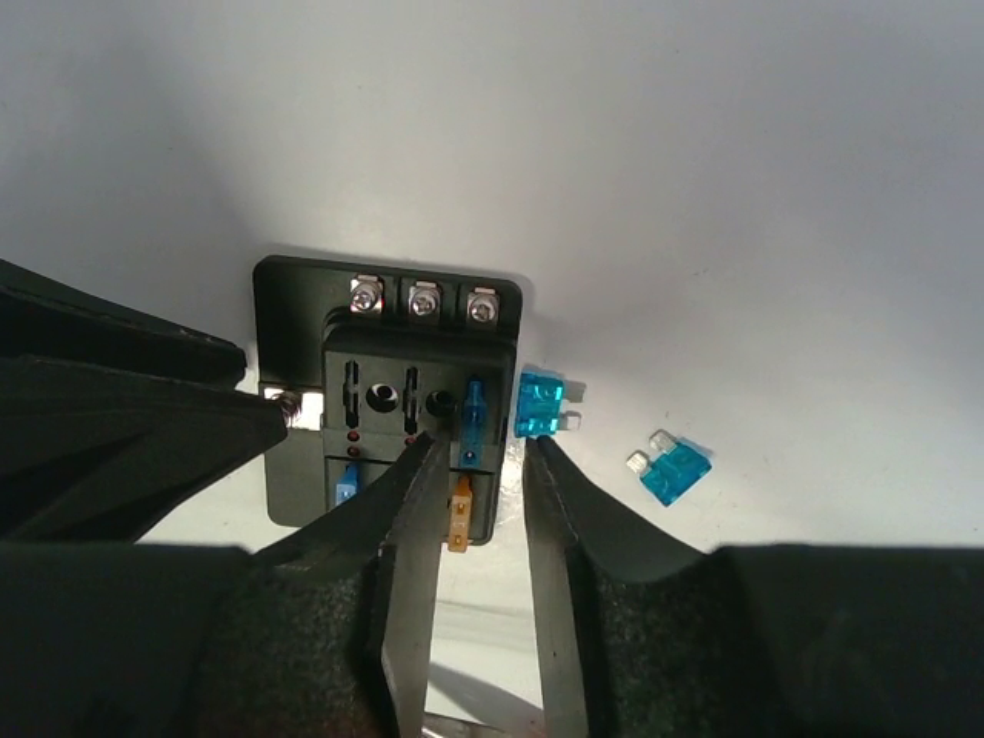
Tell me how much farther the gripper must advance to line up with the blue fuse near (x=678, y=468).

About 0.9cm.

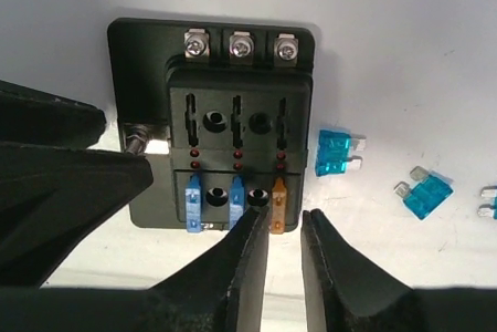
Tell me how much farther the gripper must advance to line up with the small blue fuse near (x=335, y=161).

About 2.9cm.

